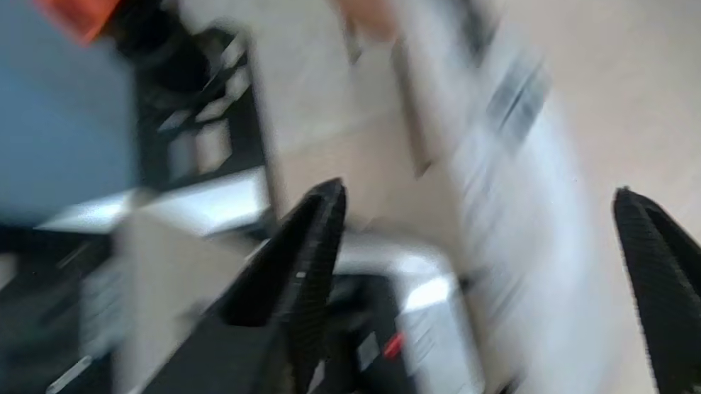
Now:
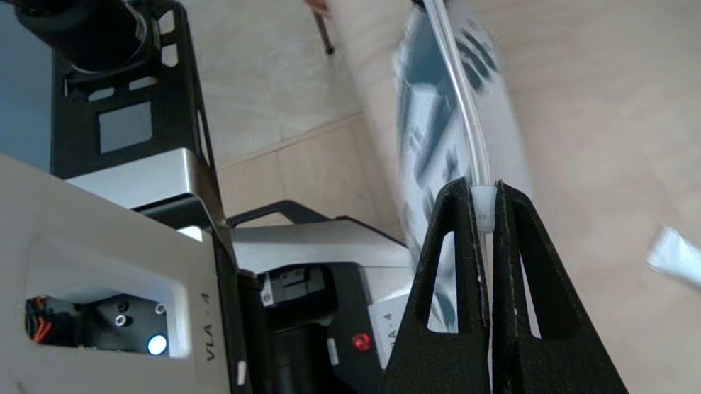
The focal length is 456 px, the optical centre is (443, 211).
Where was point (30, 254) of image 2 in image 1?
[178, 291]
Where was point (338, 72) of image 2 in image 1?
[363, 79]
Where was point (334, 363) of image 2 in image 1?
[365, 365]
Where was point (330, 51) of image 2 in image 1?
[356, 57]
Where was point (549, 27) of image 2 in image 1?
[615, 109]
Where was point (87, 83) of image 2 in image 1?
[169, 110]
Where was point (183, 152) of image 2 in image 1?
[255, 178]
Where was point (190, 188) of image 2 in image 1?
[263, 213]
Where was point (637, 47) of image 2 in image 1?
[690, 133]
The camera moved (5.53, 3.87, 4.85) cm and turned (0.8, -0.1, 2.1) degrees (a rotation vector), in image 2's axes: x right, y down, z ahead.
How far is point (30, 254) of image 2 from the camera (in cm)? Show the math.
Same point in image 1: (178, 291)
Lens distortion: small
With the camera's turn undone = (178, 291) rotated by (-0.8, 0.1, -2.1) degrees = (182, 307)
Shift in x = 182 - 30 = 152 px
Pixels from centre = 182 - 443 = -261 px
Depth = (focal length × move right - pixels from centre × move ahead) / shift = (456 × 5.53 - (-261) × 4.85) / 152 = (2521.68 - (-1265.85)) / 152 = 3787.53 / 152 = 24.9 cm
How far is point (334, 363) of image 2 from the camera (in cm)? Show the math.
Same point in image 1: (365, 365)
Lens distortion: small
With the camera's turn undone = (365, 365) rotated by (-0.8, 0.1, -2.1) degrees = (371, 375)
Shift in x = 371 - 334 = 37 px
Pixels from centre = 371 - 443 = -72 px
Depth = (focal length × move right - pixels from centre × move ahead) / shift = (456 × 5.53 - (-72) × 4.85) / 37 = (2521.68 - (-349.2)) / 37 = 2870.88 / 37 = 77.6 cm
